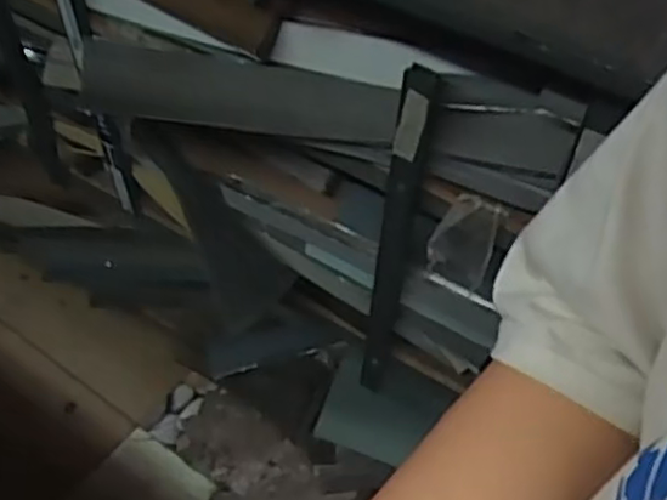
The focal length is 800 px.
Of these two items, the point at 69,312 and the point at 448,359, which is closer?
the point at 448,359

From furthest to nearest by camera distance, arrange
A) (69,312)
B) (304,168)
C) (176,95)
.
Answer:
(69,312) > (304,168) > (176,95)

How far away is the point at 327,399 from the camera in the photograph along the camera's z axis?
120.8cm

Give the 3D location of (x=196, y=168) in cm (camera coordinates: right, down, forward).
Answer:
(-17.3, -10.3, 101.2)

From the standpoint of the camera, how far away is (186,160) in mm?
1014

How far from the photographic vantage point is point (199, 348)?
132.3 cm

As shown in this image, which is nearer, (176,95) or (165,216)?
(176,95)

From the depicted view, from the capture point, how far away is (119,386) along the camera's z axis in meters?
1.512

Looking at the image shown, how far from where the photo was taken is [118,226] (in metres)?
1.520

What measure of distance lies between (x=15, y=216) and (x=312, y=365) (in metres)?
0.690

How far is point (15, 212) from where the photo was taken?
155.9 centimetres

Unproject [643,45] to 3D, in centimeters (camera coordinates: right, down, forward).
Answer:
(19.8, -13.1, 51.0)

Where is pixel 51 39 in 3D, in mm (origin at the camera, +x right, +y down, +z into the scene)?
(-378, -283, 1084)

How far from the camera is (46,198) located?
1.555 metres

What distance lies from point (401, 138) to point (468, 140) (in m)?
0.060

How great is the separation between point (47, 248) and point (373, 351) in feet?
2.410

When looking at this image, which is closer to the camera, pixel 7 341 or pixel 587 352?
pixel 587 352

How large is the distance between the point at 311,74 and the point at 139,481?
0.865 meters

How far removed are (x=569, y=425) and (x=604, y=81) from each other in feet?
0.919

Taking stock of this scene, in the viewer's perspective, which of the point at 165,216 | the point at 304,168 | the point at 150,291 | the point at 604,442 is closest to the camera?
the point at 604,442

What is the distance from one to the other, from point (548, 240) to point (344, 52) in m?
0.478

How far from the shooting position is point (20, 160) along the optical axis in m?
1.509

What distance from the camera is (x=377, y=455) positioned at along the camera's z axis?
3.994ft
